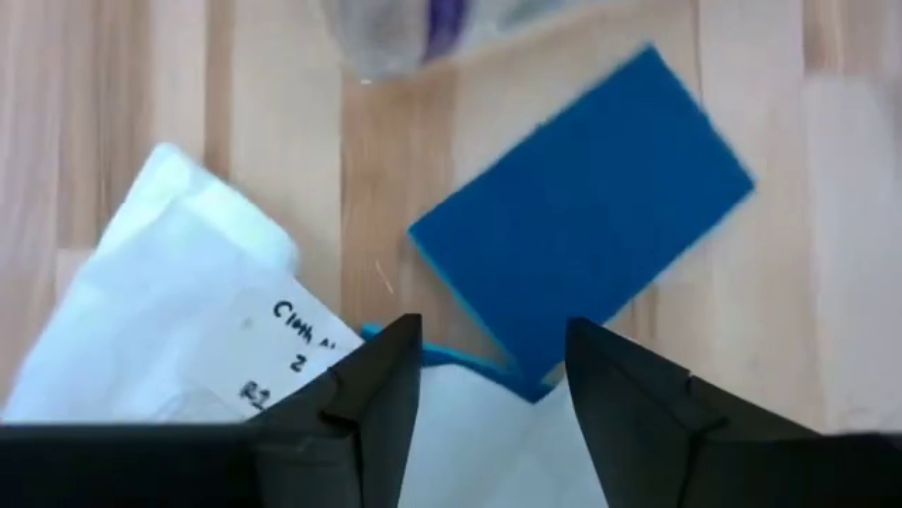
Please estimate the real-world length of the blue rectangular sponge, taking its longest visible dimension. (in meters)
0.104
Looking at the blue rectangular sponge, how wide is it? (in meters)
0.061
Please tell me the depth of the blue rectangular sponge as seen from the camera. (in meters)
0.148
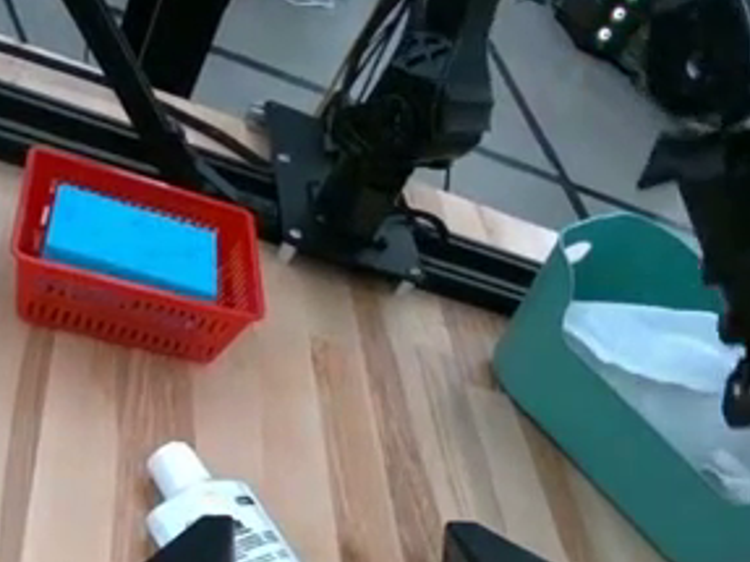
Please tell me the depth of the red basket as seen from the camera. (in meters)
0.497
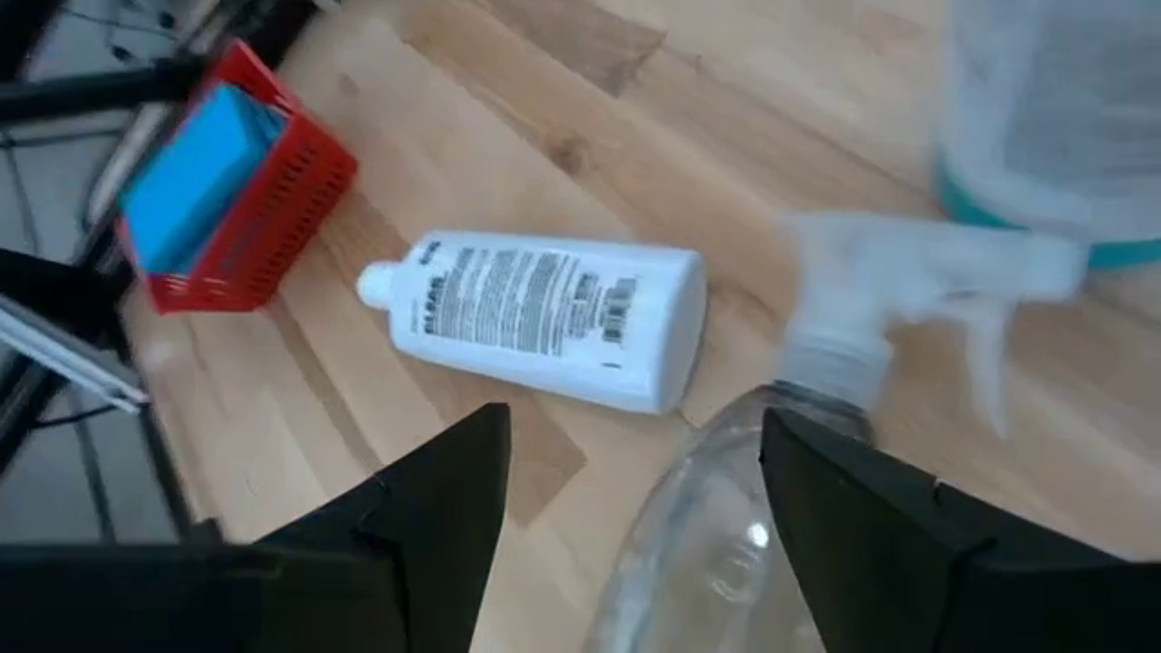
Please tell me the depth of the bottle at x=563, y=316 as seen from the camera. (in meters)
0.237
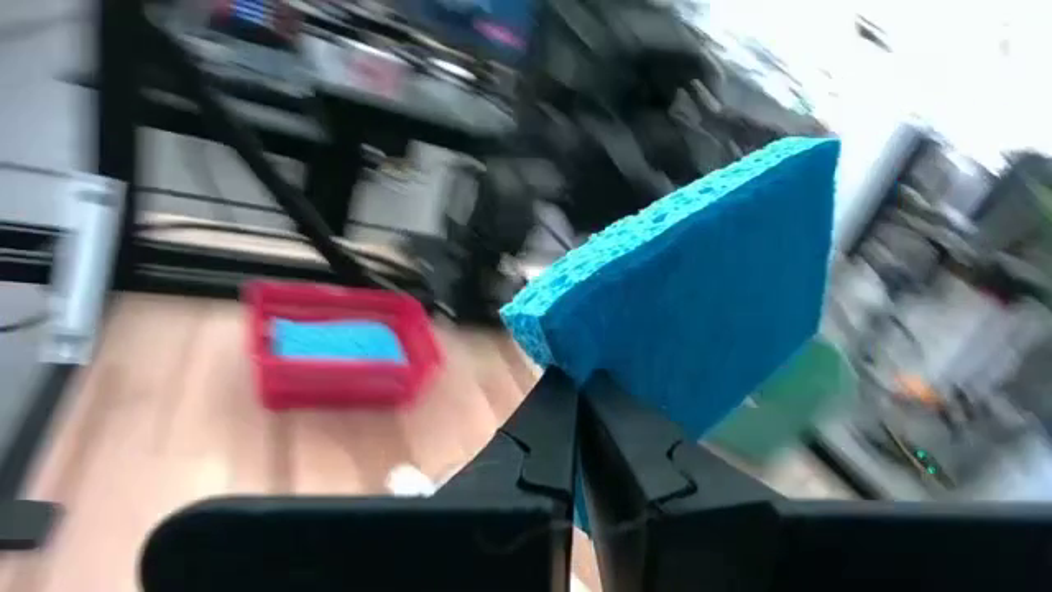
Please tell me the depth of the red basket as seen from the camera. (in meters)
0.412
